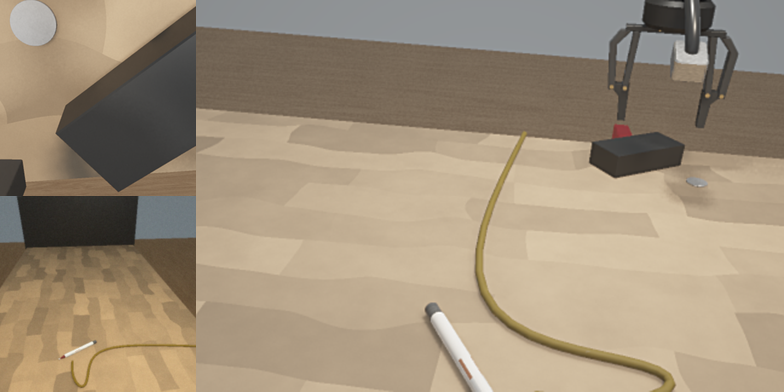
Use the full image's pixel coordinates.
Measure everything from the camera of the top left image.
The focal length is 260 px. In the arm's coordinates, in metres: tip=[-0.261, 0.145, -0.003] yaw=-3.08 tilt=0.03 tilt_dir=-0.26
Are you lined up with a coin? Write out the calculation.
Coin: pixel (33, 22)
Going straight down, the gripper lands at: (127, 138)
Error right in the picture ≈ -0.048 m
Error up in the picture ≈ 0.048 m
Picture right, in the arm's axes = (cos(yaw), sin(yaw)) = (cos(-3.08), sin(-3.08)) = (-0.998, -0.062)
Picture up, in the arm's axes = (-sin(yaw), cos(yaw)) = (0.062, -0.998)
Move = error right * picture right + error up * picture up = -0.048 * (-0.998, -0.062) + 0.048 * (0.062, -0.998) = (0.051, -0.045) m
New position = tip + move = (-0.261, 0.145) + (0.051, -0.045) = (-0.210, 0.100) m
Length of the move = sqrt(0.051^2 + (-0.045)^2) = 0.068 m
Lined up (within 0.02 m)? 0.068 >= 0.02, so no
